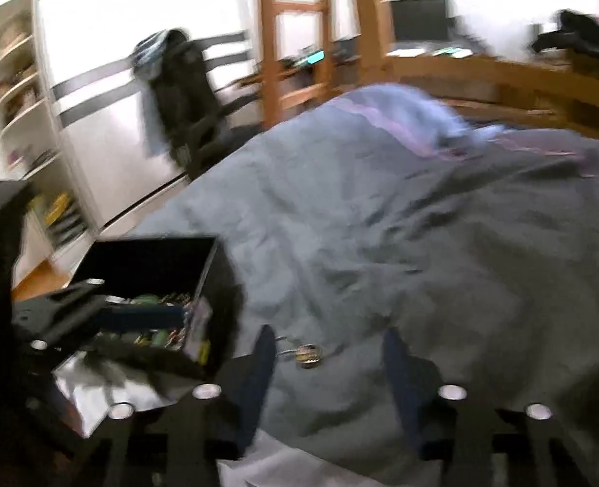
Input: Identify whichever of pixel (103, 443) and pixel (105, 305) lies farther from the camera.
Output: Pixel (105, 305)
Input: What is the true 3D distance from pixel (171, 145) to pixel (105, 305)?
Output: Roughly 145.1 cm
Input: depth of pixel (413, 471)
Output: Roughly 13.5 cm
